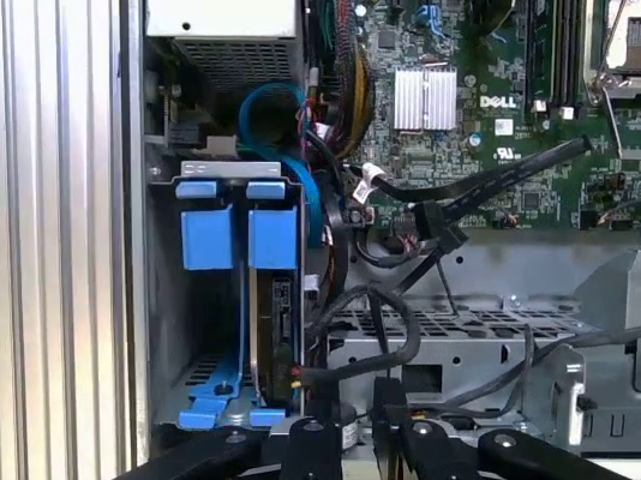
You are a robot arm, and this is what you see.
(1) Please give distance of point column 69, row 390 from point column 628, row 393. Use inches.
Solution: They're about 15.5 in apart.
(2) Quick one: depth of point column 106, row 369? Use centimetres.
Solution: 36.9 cm from the camera.
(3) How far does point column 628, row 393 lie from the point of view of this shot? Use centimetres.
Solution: 27.7 cm.
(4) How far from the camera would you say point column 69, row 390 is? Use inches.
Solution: Depth: 14.6 in.
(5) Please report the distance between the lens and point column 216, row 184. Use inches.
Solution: Looks like 8.4 in.
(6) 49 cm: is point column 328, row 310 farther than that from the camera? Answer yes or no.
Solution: No
